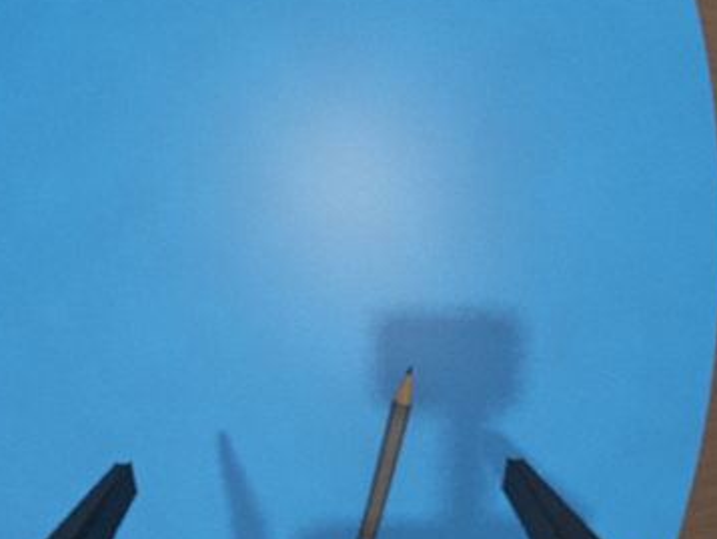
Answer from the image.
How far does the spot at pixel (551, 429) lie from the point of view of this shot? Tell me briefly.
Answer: 19.0 cm, roughly.
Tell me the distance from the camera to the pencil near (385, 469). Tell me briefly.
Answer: Estimated at 18.7 cm.
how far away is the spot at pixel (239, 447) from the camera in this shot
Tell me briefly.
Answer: Close to 19.7 cm.
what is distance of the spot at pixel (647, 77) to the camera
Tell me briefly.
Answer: Around 18.1 cm.
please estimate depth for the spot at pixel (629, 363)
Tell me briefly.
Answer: 18.7 cm, roughly.
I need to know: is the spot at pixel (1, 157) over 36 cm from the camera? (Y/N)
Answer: N
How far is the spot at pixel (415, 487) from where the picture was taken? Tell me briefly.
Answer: Estimated at 19.5 cm.
